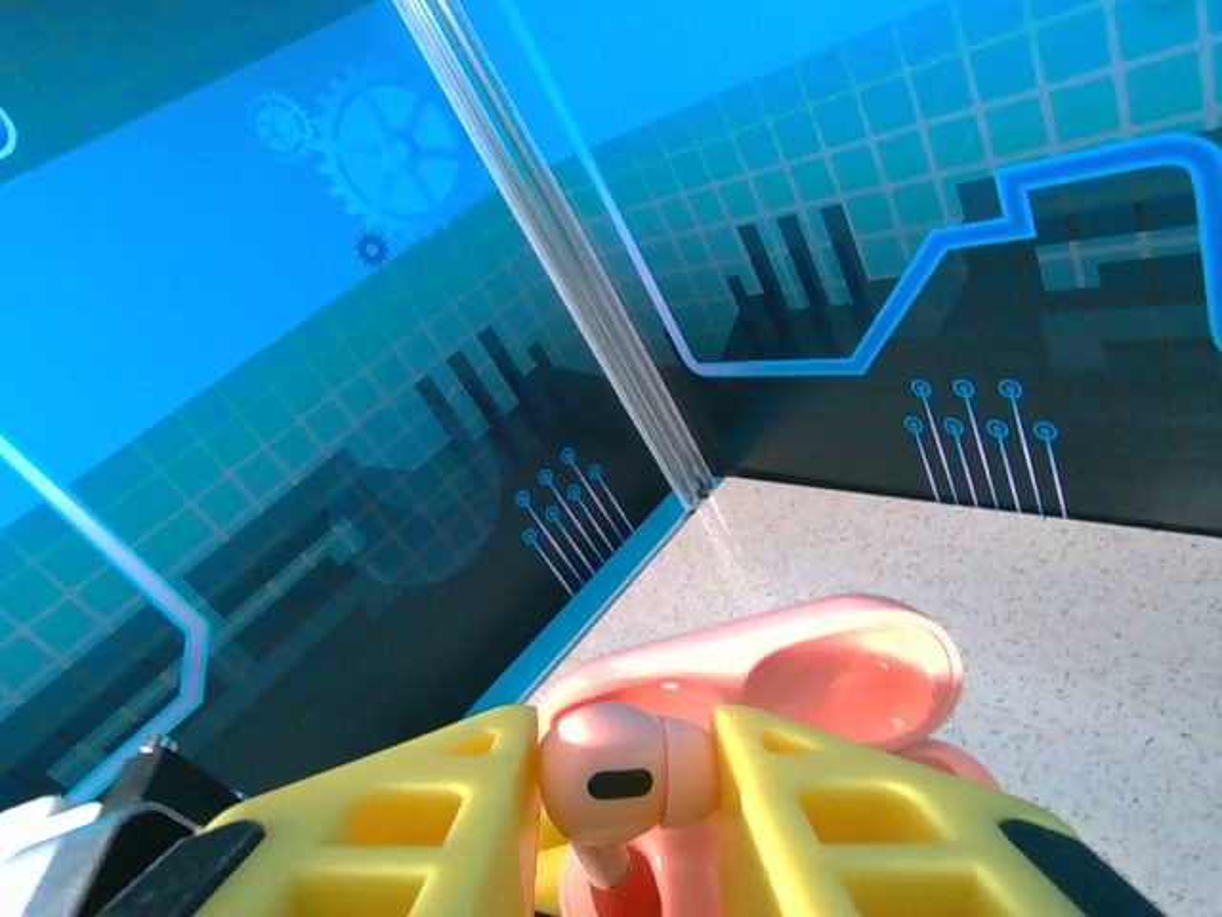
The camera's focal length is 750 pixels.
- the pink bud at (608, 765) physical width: 2.0cm
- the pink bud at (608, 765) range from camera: 8.2cm
